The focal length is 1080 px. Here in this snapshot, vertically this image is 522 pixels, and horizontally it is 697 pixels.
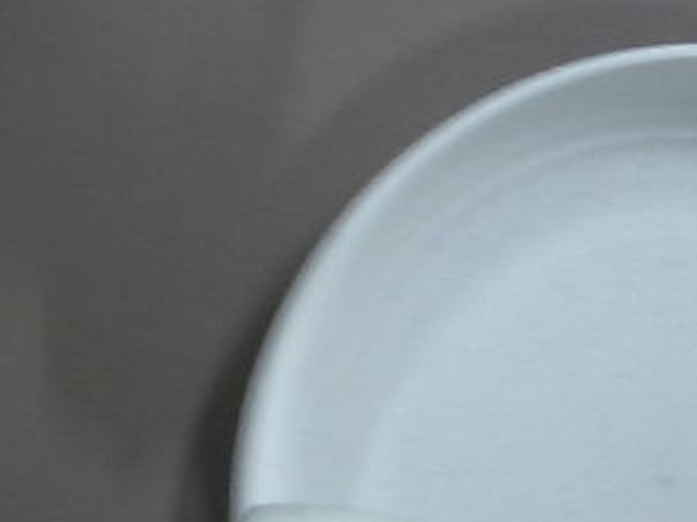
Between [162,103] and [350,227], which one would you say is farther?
[162,103]

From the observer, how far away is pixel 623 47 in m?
0.270

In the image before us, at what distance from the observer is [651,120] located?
0.257m

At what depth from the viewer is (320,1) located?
26.3cm

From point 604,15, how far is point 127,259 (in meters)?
0.132

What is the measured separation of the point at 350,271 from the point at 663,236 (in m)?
0.078

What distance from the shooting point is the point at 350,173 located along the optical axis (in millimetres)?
266

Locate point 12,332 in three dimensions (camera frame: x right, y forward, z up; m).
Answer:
(-0.082, 0.262, -0.017)

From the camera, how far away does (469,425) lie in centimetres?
26.7

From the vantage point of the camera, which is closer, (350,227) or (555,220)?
(350,227)

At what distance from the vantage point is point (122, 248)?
0.862 ft

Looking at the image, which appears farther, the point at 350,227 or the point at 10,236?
the point at 10,236

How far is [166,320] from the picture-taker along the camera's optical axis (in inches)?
10.40

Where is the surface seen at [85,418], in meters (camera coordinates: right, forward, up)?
(-0.064, 0.264, -0.038)

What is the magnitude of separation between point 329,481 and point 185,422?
0.037 metres

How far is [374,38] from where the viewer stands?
10.42 inches

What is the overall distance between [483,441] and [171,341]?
7.8 cm

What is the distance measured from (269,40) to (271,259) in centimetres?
5.4

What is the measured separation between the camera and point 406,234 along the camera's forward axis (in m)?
0.252

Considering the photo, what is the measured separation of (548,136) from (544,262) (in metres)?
0.032

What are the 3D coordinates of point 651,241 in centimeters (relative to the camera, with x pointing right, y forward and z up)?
(7.2, 26.8, 0.5)
